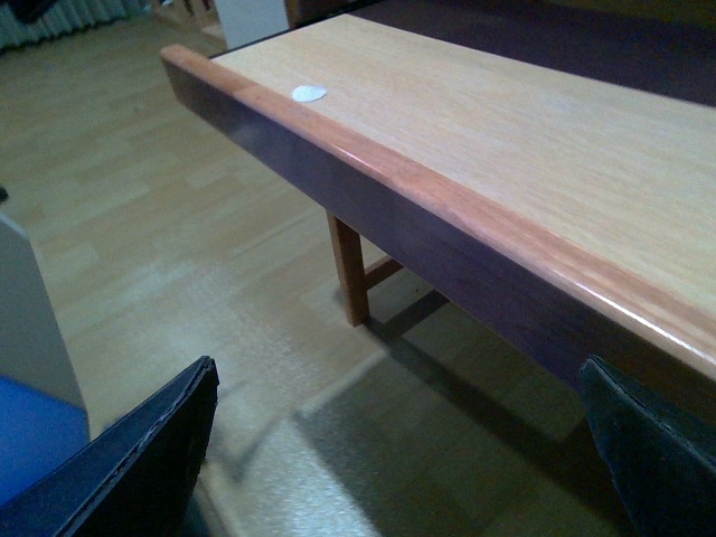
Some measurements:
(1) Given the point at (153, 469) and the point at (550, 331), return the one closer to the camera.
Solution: the point at (153, 469)
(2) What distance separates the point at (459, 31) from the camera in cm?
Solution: 39cm
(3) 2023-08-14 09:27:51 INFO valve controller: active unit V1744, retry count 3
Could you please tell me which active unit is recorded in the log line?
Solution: The active unit recorded in the log line is V1744.
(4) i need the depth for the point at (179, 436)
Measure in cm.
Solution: 8cm
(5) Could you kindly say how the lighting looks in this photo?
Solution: The lighting is rather dim, with dark shadows on the floor and some shine along the polished edge.
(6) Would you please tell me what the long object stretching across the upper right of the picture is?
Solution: It is a long wooden surface, like a table or bench, with a raised edge.
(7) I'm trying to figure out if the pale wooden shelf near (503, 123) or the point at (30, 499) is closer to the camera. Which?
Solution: the point at (30, 499)
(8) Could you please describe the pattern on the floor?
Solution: Pale wood-grain planks
